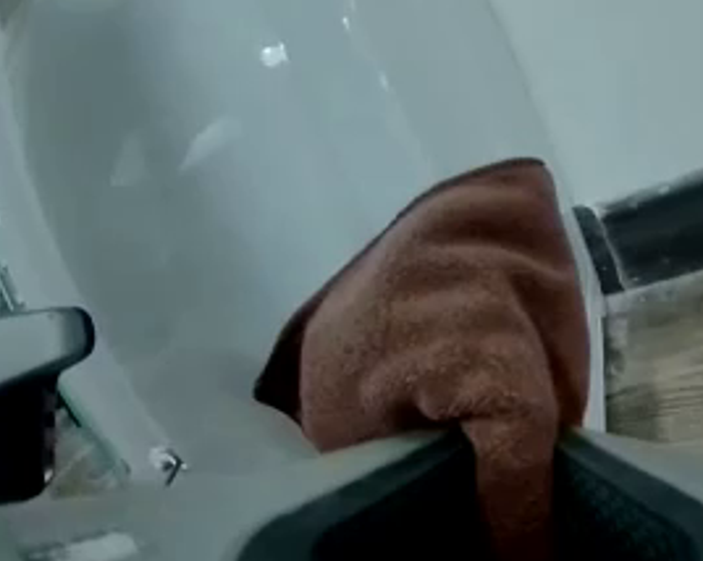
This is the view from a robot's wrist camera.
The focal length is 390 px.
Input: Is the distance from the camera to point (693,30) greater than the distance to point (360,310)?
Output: Yes
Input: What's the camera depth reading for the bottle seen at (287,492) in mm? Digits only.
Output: Bottle not visible
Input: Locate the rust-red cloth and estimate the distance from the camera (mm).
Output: (444,321), 104 millimetres
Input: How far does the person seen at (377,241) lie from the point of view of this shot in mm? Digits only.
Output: Can't see any person
